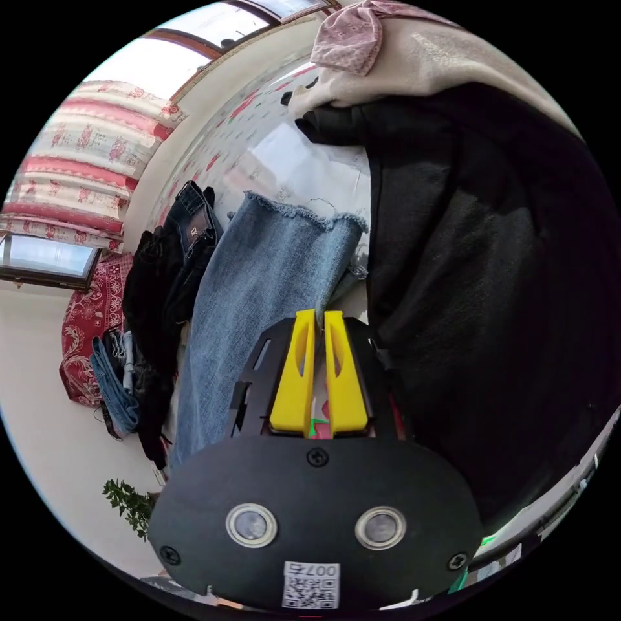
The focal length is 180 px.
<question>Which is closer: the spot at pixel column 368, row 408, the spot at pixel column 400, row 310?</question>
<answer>the spot at pixel column 368, row 408</answer>
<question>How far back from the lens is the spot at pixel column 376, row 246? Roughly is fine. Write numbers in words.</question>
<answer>fifteen centimetres</answer>
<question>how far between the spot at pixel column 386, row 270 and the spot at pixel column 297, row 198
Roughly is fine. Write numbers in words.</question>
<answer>seventeen centimetres</answer>
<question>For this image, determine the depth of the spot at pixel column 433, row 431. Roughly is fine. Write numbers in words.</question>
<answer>eleven centimetres</answer>
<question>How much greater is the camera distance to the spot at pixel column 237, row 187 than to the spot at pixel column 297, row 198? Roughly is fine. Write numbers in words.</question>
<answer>nine centimetres</answer>
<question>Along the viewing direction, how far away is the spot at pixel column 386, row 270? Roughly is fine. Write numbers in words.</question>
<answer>fourteen centimetres</answer>
